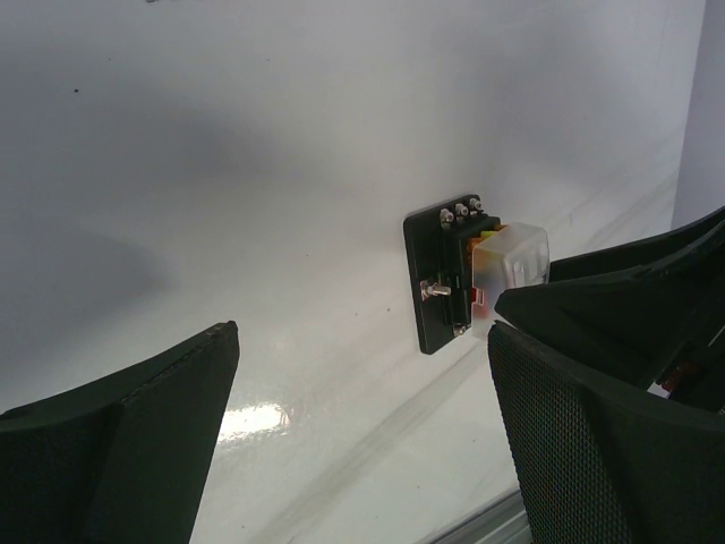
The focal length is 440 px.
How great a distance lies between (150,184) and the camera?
14.8 cm

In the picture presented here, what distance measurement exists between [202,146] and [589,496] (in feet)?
0.500

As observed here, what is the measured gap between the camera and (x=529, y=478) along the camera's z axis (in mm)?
114

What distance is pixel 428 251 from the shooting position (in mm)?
243

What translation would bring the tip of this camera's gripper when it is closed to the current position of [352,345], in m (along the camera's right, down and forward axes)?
(0.001, 0.017, 0.071)

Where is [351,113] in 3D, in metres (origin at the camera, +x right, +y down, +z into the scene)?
(-0.005, -0.073, 0.202)

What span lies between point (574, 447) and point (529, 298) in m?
0.131

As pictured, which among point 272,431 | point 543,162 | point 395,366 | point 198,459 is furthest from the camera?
point 543,162

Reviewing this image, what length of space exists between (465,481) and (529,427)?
22.8 centimetres

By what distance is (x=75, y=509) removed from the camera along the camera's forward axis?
6.9 centimetres

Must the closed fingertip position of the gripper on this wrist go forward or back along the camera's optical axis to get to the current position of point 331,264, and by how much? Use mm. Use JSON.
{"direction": "forward", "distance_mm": 55}

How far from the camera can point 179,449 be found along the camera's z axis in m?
0.105

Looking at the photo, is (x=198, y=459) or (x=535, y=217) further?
(x=535, y=217)

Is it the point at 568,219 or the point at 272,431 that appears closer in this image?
the point at 272,431

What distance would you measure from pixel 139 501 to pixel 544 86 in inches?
13.58

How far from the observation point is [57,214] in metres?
0.132

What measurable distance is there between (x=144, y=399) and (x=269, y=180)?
0.109m

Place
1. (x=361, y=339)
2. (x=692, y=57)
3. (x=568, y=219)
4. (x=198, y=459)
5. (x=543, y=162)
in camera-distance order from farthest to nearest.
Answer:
(x=692, y=57) > (x=568, y=219) > (x=543, y=162) > (x=361, y=339) > (x=198, y=459)

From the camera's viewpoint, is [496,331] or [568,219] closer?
[496,331]

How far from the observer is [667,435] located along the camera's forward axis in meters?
0.061

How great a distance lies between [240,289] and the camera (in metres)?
0.175

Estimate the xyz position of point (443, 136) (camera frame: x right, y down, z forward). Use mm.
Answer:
(45, -77, 248)

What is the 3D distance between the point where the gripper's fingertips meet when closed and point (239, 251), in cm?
5.5

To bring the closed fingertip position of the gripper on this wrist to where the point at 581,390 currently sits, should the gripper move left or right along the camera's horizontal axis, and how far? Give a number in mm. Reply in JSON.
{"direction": "right", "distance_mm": 50}

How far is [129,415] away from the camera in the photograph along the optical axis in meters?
0.084

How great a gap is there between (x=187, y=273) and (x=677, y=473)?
149 mm

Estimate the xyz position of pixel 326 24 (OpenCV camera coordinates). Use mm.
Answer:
(-15, -106, 187)
